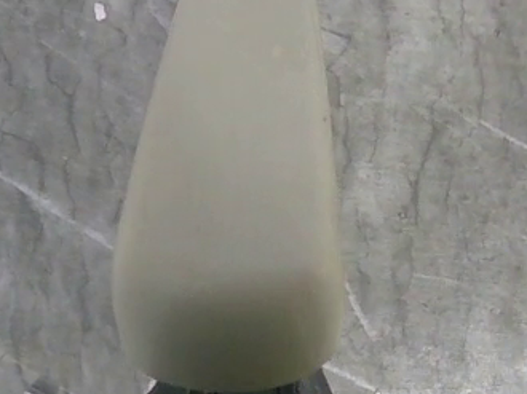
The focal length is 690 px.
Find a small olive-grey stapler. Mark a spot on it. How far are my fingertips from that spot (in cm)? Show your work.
Where the fingertips would meet: at (257, 350), depth ≈ 14.9 cm
Small olive-grey stapler: at (233, 185), depth ≈ 8.6 cm
Forward = object depth − fingertip depth = 8.6 − 14.9 = -6.3 cm
Right of the fingertips ≈ 0.0 cm
Down from the fingertips ≈ -2.8 cm
Total distance = √(forward² + right² + down²) = √((-6.3)² + 0.0² + (-2.8)²) = 6.9 cm
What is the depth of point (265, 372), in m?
0.085
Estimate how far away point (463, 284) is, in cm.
18.4
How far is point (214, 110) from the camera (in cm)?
10.0
